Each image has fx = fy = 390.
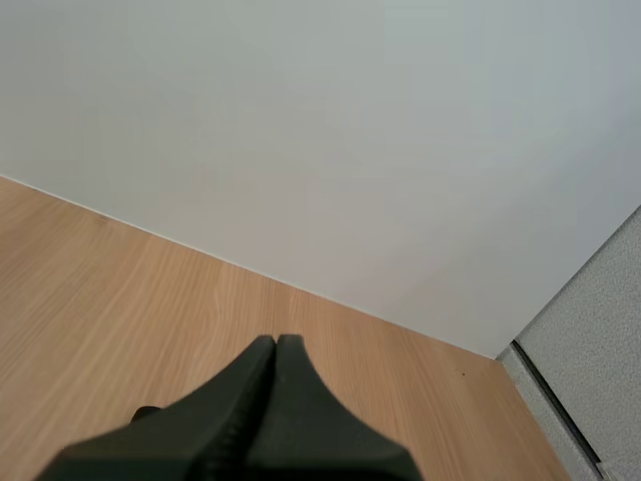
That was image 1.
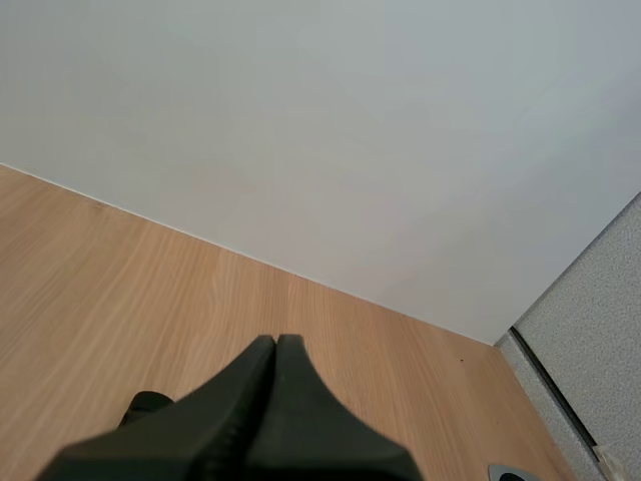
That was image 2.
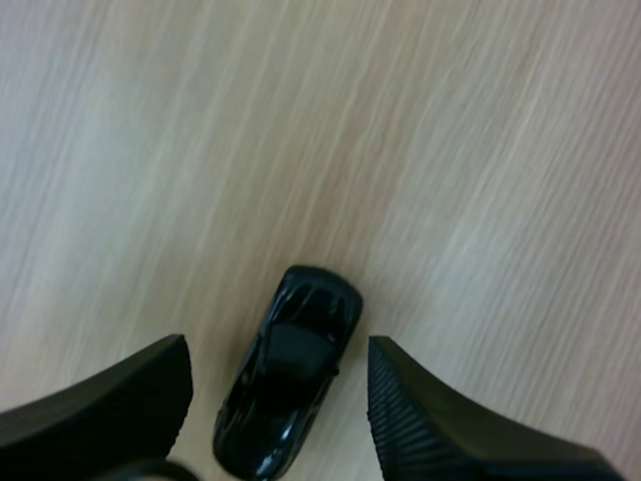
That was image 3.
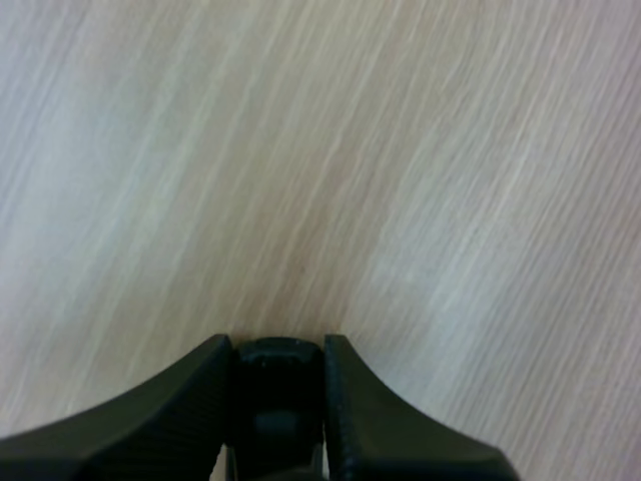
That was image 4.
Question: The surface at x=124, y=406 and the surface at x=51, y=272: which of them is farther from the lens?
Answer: surface at x=51, y=272

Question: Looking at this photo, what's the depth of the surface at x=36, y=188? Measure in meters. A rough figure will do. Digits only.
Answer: 0.11

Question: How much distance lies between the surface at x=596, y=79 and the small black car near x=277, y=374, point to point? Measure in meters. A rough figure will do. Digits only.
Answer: 0.14

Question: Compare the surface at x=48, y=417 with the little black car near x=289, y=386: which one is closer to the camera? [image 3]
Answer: surface at x=48, y=417

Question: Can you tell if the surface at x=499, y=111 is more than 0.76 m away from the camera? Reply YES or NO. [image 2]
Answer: NO.

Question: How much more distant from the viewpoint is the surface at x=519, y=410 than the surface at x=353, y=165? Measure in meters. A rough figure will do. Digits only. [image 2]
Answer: 0.06

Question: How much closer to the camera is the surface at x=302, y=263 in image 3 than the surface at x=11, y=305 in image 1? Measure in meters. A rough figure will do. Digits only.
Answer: 0.15

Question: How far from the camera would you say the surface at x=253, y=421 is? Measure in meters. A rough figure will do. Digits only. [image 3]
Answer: 0.12

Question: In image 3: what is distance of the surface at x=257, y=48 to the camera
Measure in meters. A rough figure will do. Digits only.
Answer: 0.12

